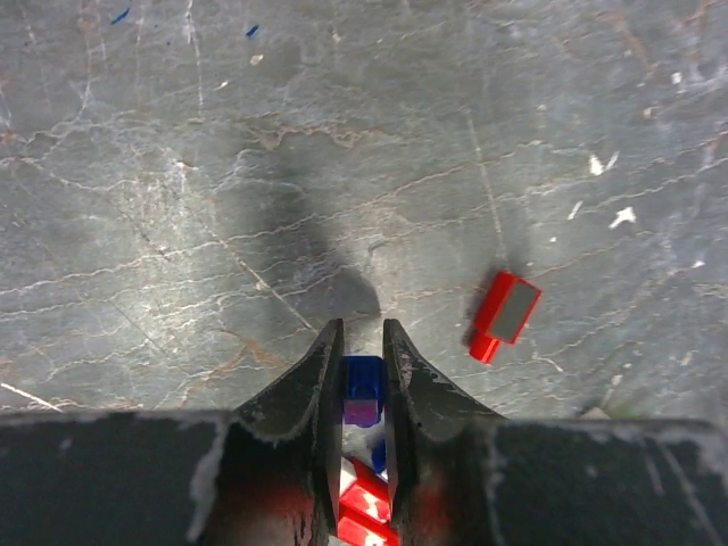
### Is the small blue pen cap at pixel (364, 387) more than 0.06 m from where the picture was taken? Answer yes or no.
yes

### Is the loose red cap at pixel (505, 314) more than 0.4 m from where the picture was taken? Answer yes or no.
no

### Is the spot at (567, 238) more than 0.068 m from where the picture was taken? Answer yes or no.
yes

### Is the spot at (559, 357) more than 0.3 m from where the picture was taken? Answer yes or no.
no

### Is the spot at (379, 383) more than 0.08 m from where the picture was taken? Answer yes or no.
yes

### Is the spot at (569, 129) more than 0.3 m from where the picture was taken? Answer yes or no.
no

